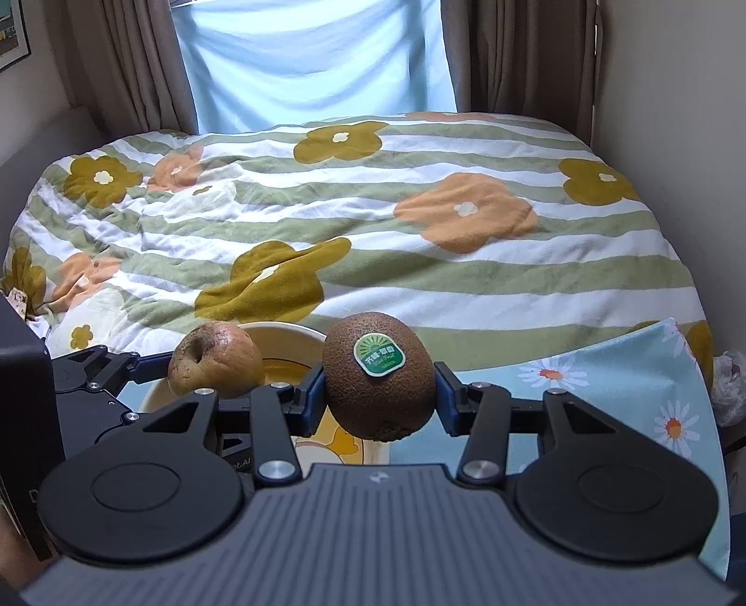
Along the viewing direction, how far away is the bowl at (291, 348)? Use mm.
It's roughly 267 millimeters from the lens.
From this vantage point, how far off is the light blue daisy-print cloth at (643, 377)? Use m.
0.230 meters from the camera.
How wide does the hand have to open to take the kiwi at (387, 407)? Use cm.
4.0 centimeters or so.
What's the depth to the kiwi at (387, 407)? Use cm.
Roughly 11.6 centimeters from the viewpoint.
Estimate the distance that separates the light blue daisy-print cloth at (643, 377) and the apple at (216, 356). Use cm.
Around 33.9 centimeters, point to point.
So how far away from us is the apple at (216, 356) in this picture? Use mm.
About 204 millimeters from the camera.
